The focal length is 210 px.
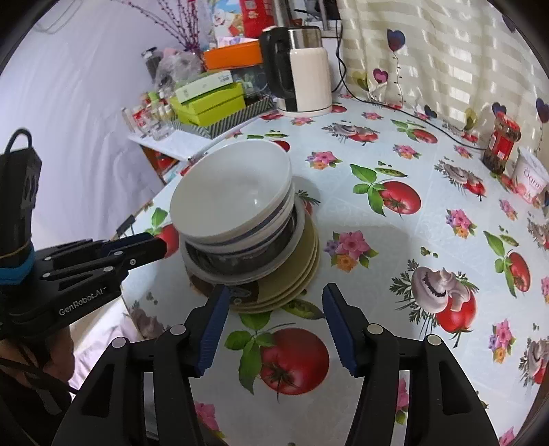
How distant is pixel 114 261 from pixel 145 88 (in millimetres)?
1077

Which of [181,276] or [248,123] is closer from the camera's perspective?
[181,276]

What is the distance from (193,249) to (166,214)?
0.575 feet

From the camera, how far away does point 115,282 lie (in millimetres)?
98

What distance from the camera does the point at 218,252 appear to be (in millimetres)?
151

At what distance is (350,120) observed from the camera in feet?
1.36

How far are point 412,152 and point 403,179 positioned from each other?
0.10 meters

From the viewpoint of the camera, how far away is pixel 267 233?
15.2cm

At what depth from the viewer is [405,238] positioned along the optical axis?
22.0 centimetres

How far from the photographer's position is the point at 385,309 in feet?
0.59

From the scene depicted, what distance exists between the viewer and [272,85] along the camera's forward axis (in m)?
0.36

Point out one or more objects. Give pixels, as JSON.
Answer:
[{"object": "heart-patterned curtain", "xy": [446, 51]}, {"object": "red-lidded jar", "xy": [501, 142]}]

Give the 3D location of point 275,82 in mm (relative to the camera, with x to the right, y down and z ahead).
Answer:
(2, -306, 350)

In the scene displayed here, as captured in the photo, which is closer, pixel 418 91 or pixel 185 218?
pixel 185 218

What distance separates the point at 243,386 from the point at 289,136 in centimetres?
42.3

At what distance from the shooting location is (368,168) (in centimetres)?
30.3

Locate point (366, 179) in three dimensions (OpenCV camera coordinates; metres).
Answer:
(0.139, -0.080, 0.288)

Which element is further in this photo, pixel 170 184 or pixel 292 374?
pixel 170 184
